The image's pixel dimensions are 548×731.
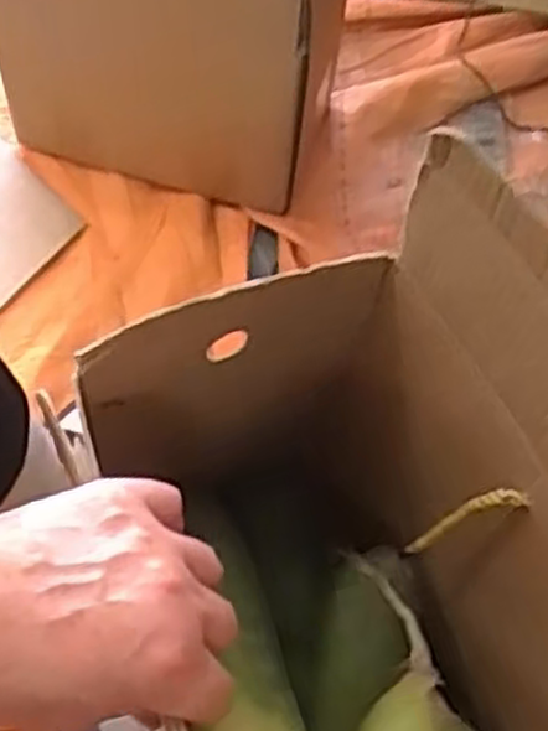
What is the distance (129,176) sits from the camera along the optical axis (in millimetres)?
868

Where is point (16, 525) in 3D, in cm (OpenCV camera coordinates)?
(-8.5, 5.3, 31.6)

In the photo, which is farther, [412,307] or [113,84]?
[113,84]

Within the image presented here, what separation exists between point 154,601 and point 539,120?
782 mm

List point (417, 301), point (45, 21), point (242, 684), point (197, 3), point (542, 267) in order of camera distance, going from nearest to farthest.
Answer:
point (542, 267) < point (417, 301) < point (242, 684) < point (197, 3) < point (45, 21)

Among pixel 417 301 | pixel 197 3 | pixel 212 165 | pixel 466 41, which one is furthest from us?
pixel 466 41

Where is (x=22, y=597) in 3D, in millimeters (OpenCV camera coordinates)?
(-77, 71, 294)

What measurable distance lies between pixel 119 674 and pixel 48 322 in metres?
0.549

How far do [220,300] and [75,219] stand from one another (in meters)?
0.482

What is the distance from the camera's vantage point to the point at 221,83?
2.388 feet

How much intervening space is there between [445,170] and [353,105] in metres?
0.615

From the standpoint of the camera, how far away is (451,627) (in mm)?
495

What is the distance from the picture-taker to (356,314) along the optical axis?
1.468 feet

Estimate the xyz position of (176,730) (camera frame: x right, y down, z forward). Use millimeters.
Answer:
(-32, 118, 314)

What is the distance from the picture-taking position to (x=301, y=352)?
0.468m

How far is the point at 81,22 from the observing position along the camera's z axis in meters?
0.724

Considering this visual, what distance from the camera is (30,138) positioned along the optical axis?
857 mm

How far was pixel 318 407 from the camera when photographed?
0.524m

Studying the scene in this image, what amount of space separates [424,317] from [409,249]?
3.3 centimetres

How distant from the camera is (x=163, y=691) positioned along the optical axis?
0.304 m

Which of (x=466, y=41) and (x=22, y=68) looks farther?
(x=466, y=41)

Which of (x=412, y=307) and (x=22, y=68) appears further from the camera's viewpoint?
(x=22, y=68)

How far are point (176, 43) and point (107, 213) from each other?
19.9 cm
